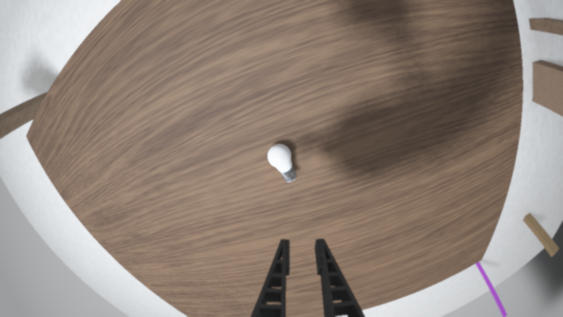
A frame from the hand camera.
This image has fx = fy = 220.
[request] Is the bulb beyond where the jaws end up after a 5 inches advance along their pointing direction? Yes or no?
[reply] no
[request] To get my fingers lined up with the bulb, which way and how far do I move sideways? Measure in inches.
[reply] 0.5 inches left
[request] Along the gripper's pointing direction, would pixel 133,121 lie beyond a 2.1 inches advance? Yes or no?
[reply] yes
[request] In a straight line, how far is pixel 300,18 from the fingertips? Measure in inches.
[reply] 6.0 inches
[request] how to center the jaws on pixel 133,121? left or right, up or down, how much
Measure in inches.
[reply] 6.3 inches left; 1.7 inches up
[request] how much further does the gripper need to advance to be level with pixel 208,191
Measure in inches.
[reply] 3.6 inches
